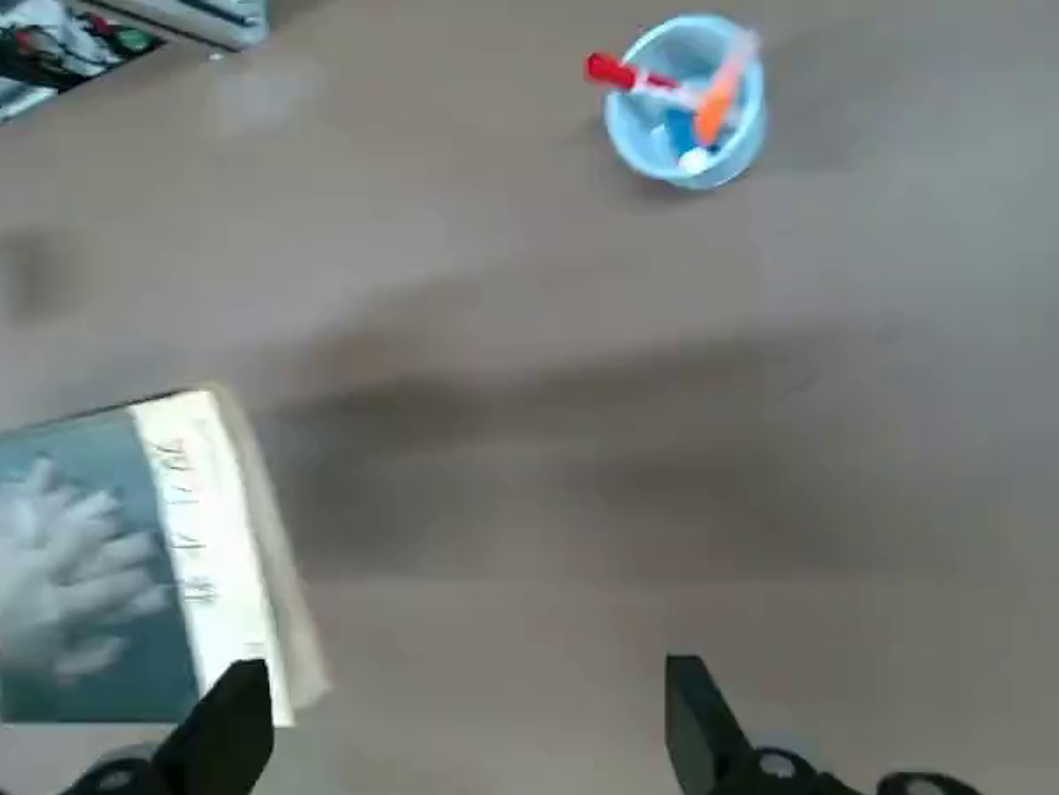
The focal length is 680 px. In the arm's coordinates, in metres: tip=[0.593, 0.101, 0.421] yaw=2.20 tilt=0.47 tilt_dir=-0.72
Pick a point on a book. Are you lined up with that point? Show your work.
Book: at (178, 455)
Spot straight below the gripper: (746, 388)
Gap right in the image ≈ -0.236 m
Gap up in the image ≈ -0.004 m
Image right, in the arm's axes = (cos(yaw), sin(yaw)) = (cos(2.20), sin(2.20)) = (-0.589, 0.808)
Image up, in the arm's axes = (-sin(yaw), cos(yaw)) = (-0.808, -0.589)
Move = gap right × image right + gap up × image up = -0.236 × (-0.589, 0.808) + (-0.004) × (-0.808, -0.589) = (0.142, -0.188) m
New position = tip + move = (0.593, 0.101) + (0.142, -0.188) = (0.735, -0.087) m
Length of the move = √(0.142² + (-0.188)²) = 0.236 m
Lined up (within 0.02 m)? 0.236 ≥ 0.02, so no
